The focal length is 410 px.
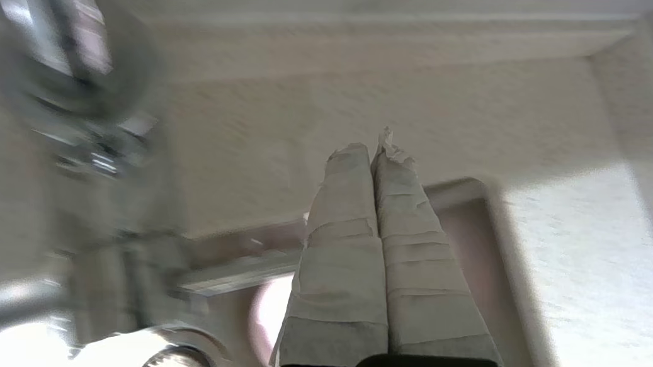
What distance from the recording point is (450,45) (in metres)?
0.300

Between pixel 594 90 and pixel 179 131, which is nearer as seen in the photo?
pixel 179 131

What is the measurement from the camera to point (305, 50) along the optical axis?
25.8 centimetres

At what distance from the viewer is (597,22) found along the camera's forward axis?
0.332 meters

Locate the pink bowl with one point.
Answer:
[268, 320]

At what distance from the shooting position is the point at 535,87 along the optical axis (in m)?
0.354

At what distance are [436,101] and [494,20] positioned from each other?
68 millimetres

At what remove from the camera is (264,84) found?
0.880ft

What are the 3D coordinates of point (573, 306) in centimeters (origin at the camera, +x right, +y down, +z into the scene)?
(19.4, 9.7, 31.6)

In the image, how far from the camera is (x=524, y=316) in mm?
312

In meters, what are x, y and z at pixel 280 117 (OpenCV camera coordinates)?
(-0.030, -0.043, 0.267)

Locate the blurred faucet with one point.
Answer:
[77, 82]

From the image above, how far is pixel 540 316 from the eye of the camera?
30.4 cm

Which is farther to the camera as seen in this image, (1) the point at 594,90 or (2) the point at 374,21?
(1) the point at 594,90

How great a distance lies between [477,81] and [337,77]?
0.124m

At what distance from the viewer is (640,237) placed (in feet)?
1.187

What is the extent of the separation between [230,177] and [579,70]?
343mm

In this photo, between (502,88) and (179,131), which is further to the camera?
(502,88)

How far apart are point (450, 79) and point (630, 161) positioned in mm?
205
